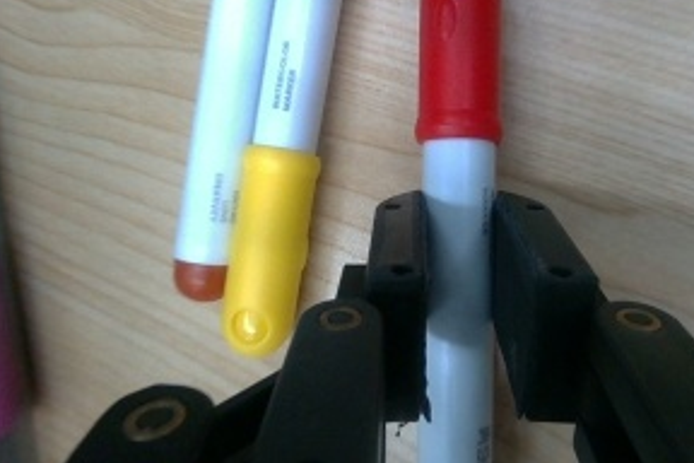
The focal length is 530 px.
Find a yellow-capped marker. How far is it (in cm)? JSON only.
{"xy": [271, 225], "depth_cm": 11.5}
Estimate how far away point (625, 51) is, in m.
0.11
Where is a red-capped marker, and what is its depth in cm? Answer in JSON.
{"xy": [459, 44], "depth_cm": 8.8}
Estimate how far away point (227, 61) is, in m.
0.12
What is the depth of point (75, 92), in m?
0.15
